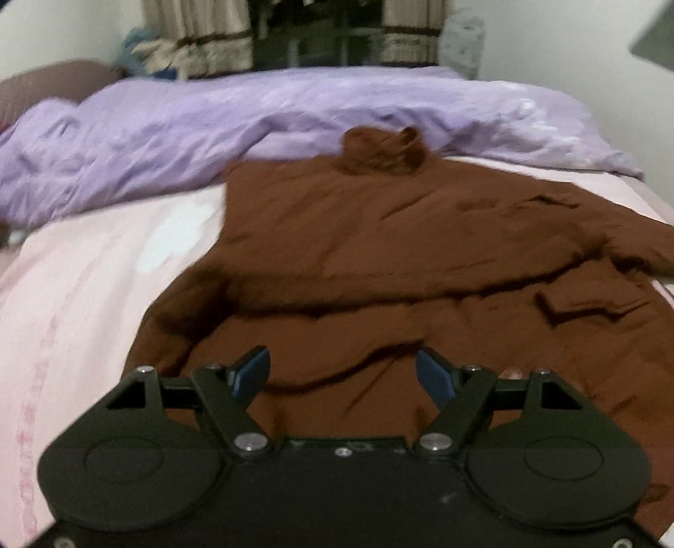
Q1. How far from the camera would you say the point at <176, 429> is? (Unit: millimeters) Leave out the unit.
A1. 57

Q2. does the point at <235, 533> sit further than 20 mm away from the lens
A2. yep

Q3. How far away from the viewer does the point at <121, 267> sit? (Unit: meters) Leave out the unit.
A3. 0.298

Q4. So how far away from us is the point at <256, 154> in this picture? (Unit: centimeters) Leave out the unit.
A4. 45.9

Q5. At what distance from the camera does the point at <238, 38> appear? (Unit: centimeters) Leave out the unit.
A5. 167.4

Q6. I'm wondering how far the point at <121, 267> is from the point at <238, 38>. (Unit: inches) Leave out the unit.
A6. 87.1

